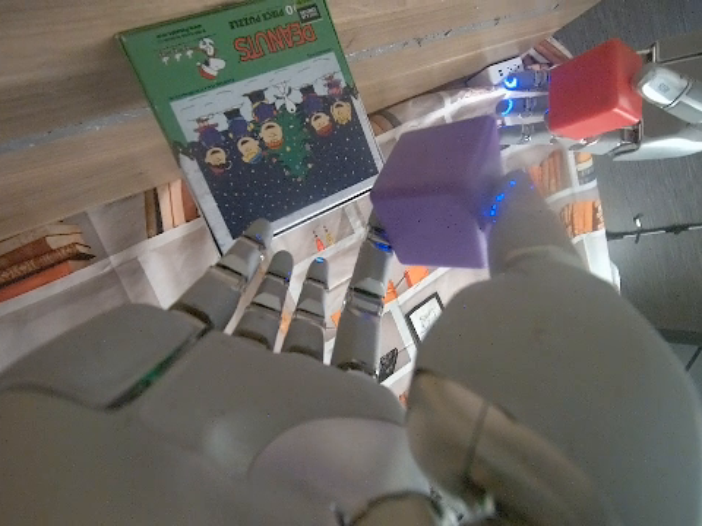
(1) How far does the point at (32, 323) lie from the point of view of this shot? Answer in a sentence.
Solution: The distance between the lens and the point at (32, 323) is 470 millimetres.
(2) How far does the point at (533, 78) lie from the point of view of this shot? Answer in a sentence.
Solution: The distance between the lens and the point at (533, 78) is 310 millimetres.
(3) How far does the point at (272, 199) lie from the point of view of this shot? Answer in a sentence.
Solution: The distance between the lens and the point at (272, 199) is 250 millimetres.
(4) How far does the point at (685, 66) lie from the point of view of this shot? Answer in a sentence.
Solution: The distance between the lens and the point at (685, 66) is 270 millimetres.
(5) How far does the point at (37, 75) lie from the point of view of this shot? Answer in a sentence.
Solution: The distance between the lens and the point at (37, 75) is 218 millimetres.
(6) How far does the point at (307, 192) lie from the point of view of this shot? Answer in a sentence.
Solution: The distance between the lens and the point at (307, 192) is 260 millimetres.
